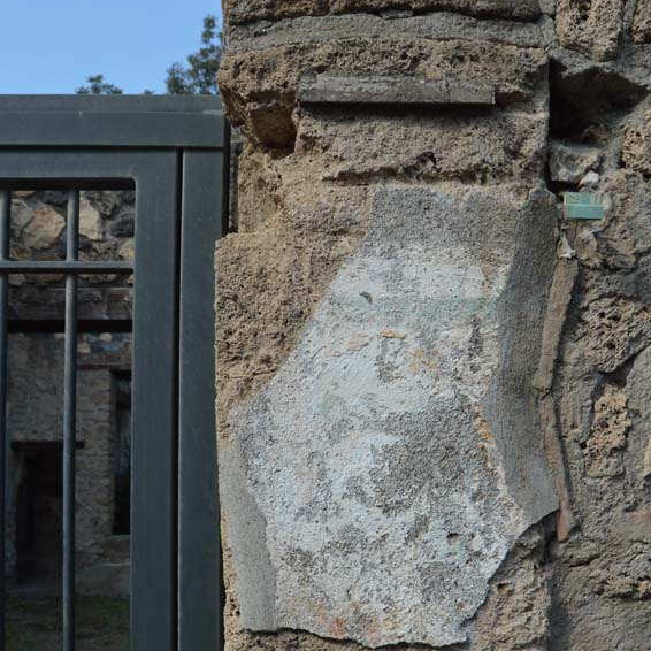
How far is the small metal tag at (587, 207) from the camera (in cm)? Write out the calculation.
Edges: (562, 206), (606, 206)
Physical size ≈ 6.1 cm
Size in pixels = 606 - 562 = 44 px
Focal length ≈ 880 px
Depth = focal length · physical size / size in pixels = 880 · 6.1 / 44 = 122.0 cm
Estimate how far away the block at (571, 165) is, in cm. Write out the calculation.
Edges: (547, 163), (601, 163)
Physical size ≈ 7.9 cm
Size in pixels = 601 - 547 = 54 px
Depth = focal length · physical size / size in pixels = 880 · 7.9 / 54 = 128.7 cm
